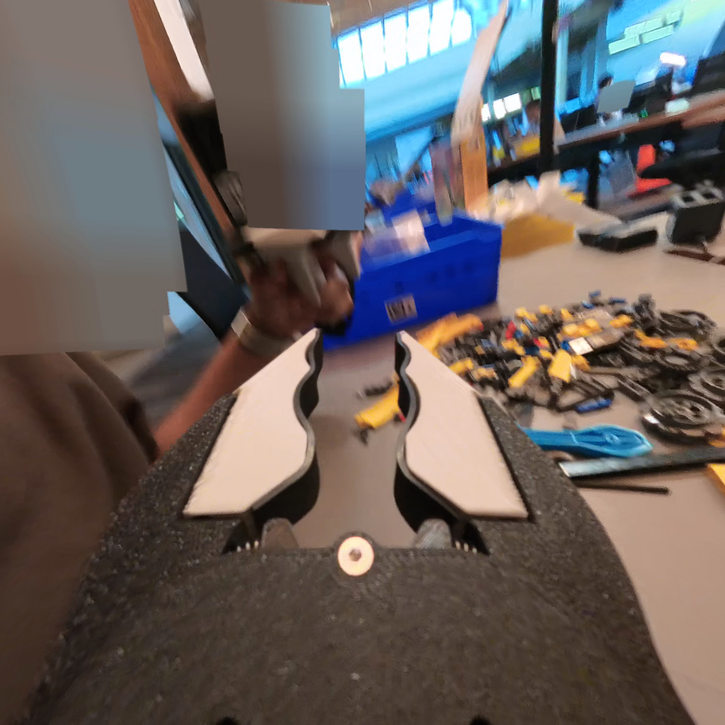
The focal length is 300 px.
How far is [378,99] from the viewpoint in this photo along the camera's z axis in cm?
483.1

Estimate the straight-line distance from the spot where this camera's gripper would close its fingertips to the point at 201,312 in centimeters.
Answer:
97.0

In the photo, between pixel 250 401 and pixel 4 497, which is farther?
pixel 4 497

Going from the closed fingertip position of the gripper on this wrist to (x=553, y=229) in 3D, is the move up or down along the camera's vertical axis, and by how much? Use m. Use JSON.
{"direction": "up", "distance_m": 0.255}

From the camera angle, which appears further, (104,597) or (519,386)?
(519,386)

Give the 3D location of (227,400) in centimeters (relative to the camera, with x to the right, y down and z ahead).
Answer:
(-4.1, 1.1, 9.2)

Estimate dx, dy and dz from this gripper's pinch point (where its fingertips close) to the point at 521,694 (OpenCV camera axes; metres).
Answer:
(0.020, 0.057, -0.114)

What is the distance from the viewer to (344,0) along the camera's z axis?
13.942 ft

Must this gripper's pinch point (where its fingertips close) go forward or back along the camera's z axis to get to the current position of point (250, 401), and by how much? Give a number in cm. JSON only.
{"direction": "back", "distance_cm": 6.1}

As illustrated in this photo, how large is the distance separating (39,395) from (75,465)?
0.210 ft

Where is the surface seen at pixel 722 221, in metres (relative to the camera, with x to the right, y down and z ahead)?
(0.465, -0.182, 0.393)

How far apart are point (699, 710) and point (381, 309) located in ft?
1.278

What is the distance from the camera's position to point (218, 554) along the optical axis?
5.6cm

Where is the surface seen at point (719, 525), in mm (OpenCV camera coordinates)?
(181, 83, 154)

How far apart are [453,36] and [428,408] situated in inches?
274.19

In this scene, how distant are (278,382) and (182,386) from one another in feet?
9.386

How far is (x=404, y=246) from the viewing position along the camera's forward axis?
0.548 meters

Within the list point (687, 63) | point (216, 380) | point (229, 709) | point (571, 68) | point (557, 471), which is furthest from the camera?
point (571, 68)

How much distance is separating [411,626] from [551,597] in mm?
23

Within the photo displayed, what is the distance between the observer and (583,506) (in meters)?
0.064

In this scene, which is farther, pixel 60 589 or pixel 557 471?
pixel 60 589

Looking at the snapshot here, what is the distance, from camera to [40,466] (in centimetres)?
22.8

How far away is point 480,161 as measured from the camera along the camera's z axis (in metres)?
0.737

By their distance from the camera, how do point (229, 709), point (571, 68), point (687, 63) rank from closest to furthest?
point (229, 709) < point (687, 63) < point (571, 68)

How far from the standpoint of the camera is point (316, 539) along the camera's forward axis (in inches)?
8.40

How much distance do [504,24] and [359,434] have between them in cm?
118.4

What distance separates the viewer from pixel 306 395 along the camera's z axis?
98 millimetres
